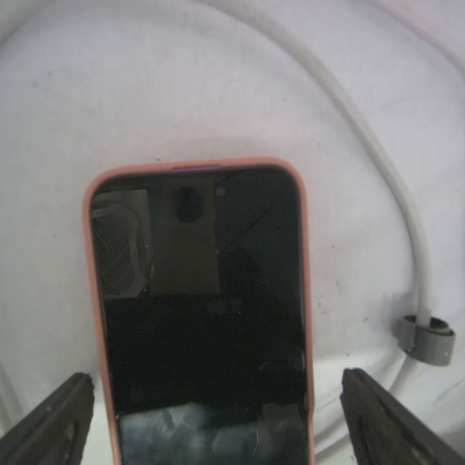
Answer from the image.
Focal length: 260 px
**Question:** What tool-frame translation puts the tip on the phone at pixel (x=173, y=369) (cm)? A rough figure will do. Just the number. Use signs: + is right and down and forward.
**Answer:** (-1, -1, 0)

